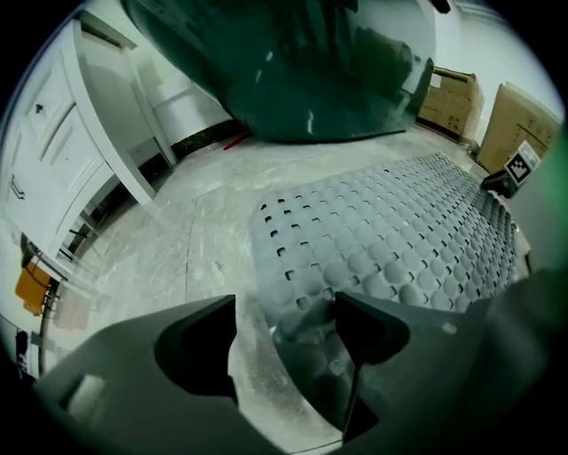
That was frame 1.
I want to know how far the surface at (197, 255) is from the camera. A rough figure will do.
It's about 16 cm away.
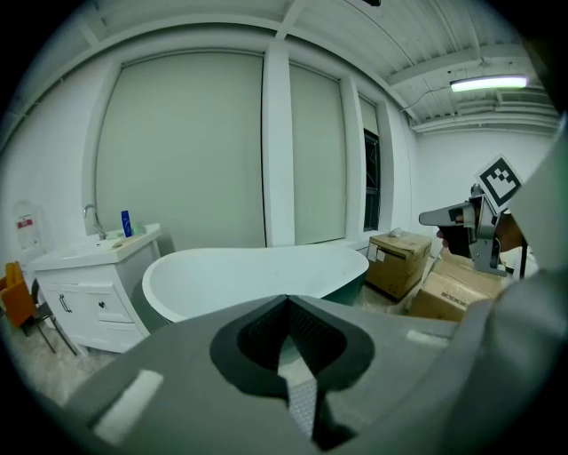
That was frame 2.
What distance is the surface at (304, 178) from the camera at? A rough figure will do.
124 cm from the camera.
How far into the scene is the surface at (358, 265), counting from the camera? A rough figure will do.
About 85 cm from the camera.
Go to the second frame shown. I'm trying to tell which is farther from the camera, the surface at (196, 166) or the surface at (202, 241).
The more distant is the surface at (202, 241).
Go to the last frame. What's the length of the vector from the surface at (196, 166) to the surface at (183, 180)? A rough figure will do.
Around 14 cm.
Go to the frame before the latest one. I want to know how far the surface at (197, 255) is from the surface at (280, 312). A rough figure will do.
Somewhere around 13 cm.
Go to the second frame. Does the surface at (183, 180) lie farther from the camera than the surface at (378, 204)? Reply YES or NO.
NO
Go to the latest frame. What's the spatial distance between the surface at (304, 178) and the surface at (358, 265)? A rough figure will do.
89 cm
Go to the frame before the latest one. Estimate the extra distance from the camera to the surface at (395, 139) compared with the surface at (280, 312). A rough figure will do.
Approximately 25 cm.
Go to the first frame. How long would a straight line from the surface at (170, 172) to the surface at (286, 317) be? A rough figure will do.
Close to 70 cm.
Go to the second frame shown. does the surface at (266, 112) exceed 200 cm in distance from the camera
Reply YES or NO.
NO
